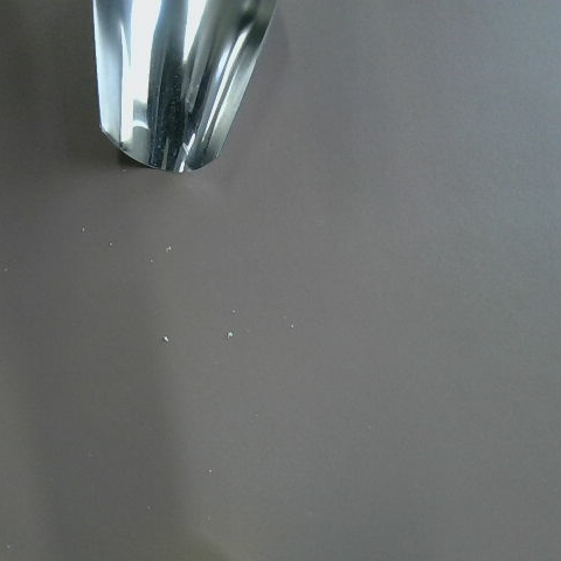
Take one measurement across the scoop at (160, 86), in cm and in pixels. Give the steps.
Physical span ~ 8.1 cm
Opposite edges: (97, 86), (247, 86)
Span in the image = 247 - 97 = 150 px
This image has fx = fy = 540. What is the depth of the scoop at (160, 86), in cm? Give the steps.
Distance = focal length * physical span / span in the image = 540 * 8.1 / 150 = 29.2 cm
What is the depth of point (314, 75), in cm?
31.4
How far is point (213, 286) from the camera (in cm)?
32.9
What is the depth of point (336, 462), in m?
0.336
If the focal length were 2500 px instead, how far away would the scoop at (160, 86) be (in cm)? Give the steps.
Distance = focal length * physical span / span in the image = 2500 * 8.1 / 150 = 135.0 cm
